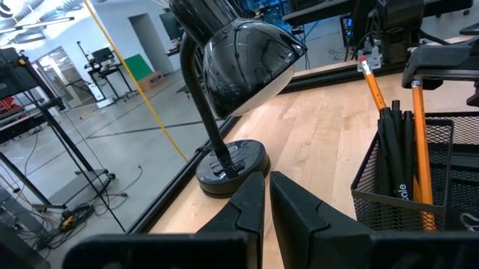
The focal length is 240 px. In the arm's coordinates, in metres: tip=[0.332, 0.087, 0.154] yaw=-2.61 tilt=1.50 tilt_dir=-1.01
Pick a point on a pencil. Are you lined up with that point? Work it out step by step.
Pencil: at (418, 100)
Going straight down, the gripper lands: below the image
Gap right in the image ≈ 0.153 m
Gap up in the image ≈ 0.138 m
Image right, in the arm's axes = (cos(yaw), sin(yaw)) = (cos(-2.61), sin(-2.61)) = (-0.862, -0.507)
Image up, in the arm's axes = (-sin(yaw), cos(yaw)) = (0.507, -0.862)
Move = gap right * image right + gap up * image up = 0.153 * (-0.862, -0.507) + 0.138 * (0.507, -0.862) = (-0.062, -0.197) m
Target = tip + move = (0.332, 0.087) + (-0.062, -0.197) = (0.270, -0.110) m
Length of the move = sqrt((-0.062)^2 + (-0.197)^2) = 0.207 m
Lined up (within 0.02 m)? 0.207 >= 0.02, so no
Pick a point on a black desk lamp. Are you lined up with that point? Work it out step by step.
Black desk lamp: at (253, 51)
Going straight down, the gripper lands: below the image
Gap right in the image ≈ 0.013 m
Gap up in the image ≈ 0.177 m
Image right, in the arm's axes = (cos(yaw), sin(yaw)) = (cos(-2.61), sin(-2.61)) = (-0.862, -0.507)
Image up, in the arm's axes = (-sin(yaw), cos(yaw)) = (0.507, -0.862)
Move = gap right * image right + gap up * image up = 0.013 * (-0.862, -0.507) + 0.177 * (0.507, -0.862) = (0.079, -0.159) m
Target = tip + move = (0.332, 0.087) + (0.079, -0.159) = (0.411, -0.072) m
Length of the move = sqrt(0.079^2 + (-0.159)^2) = 0.178 m
Lined up (within 0.02 m)? 0.178 >= 0.02, so no
